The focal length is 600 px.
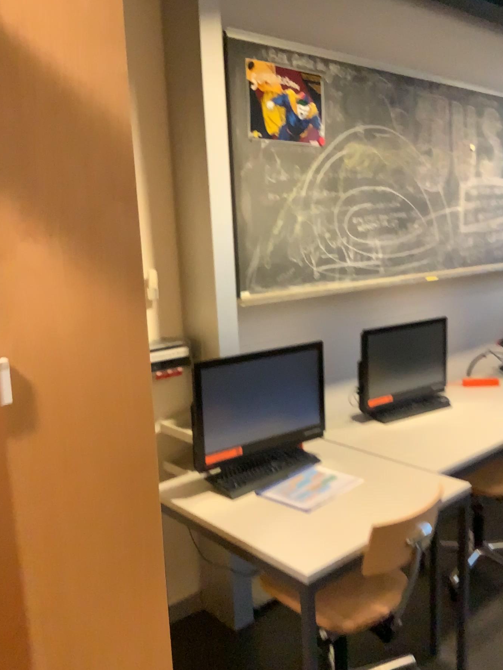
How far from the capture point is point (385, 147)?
2.91 m

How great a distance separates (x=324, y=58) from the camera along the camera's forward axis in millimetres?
2608

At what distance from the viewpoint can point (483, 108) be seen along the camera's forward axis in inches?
137

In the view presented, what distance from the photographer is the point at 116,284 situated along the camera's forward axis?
117cm

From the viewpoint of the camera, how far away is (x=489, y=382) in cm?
327

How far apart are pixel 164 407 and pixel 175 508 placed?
0.62m

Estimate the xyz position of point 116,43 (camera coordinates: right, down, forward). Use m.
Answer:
(-0.25, -0.55, 1.12)

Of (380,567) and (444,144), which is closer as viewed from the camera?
(380,567)

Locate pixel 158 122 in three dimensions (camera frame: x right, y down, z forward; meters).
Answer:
(-0.35, -0.81, 2.26)

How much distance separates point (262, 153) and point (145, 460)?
1551mm

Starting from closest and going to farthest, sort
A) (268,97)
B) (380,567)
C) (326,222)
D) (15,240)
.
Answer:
(15,240) → (380,567) → (268,97) → (326,222)

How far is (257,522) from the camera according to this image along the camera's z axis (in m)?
1.85

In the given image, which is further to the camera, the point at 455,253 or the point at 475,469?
the point at 455,253

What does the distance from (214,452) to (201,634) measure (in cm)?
88

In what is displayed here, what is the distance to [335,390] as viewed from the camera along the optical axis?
3.17m

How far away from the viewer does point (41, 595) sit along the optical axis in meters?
1.12

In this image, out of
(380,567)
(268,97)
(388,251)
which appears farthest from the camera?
(388,251)

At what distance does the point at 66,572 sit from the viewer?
1160mm

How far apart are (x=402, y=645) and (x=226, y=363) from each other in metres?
1.26

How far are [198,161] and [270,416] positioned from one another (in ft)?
3.32

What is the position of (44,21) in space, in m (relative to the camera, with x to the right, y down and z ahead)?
(-0.36, -0.55, 1.03)

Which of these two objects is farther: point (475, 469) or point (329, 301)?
point (329, 301)

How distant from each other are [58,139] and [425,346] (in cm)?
226
